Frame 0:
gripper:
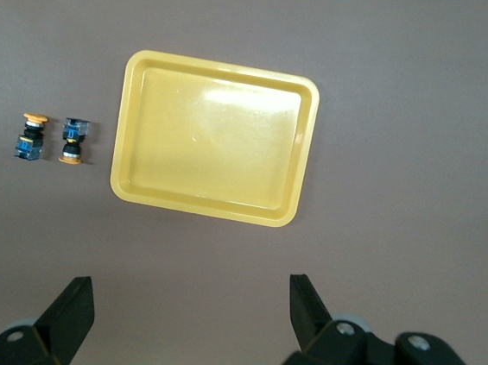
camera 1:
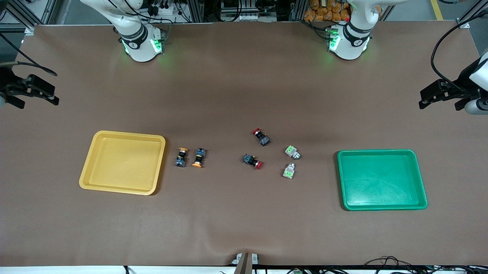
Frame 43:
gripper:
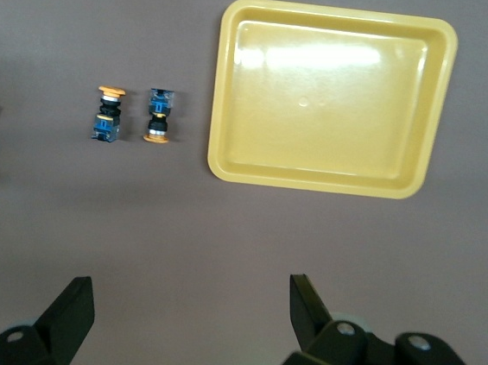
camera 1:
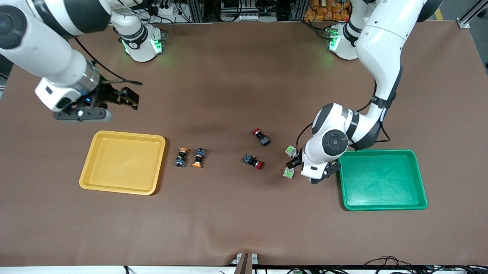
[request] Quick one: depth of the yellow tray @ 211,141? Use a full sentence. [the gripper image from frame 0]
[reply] The yellow tray @ 211,141 sits 0.602 metres from the camera.
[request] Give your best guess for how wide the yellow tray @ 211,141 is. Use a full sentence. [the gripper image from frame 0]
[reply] The real width of the yellow tray @ 211,141 is roughly 0.329 metres.
